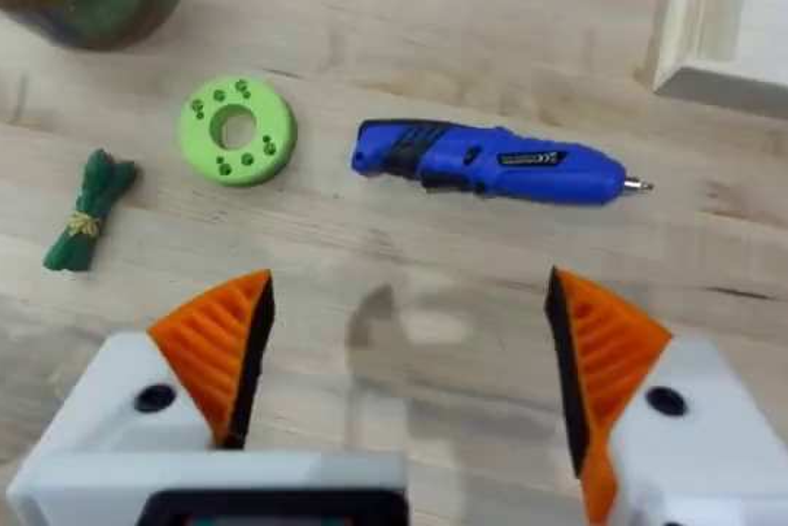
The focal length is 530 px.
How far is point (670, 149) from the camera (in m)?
0.429
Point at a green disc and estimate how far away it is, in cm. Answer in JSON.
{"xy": [237, 130], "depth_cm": 43.8}
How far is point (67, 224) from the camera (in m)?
0.433
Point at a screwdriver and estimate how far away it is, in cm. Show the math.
Pixel: (486, 158)
Endpoints: (354, 147), (631, 176)
Apparent size = √((631 - 354)² + (176 - 147)²) = 279 px
Actual size ≈ 20.6 cm
Depth = focal length · actual size / apparent size = 530 · 20.6 / 279 = 39.1 cm
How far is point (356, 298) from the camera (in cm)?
42.4
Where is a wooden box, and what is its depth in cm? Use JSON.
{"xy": [756, 53], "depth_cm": 38.2}
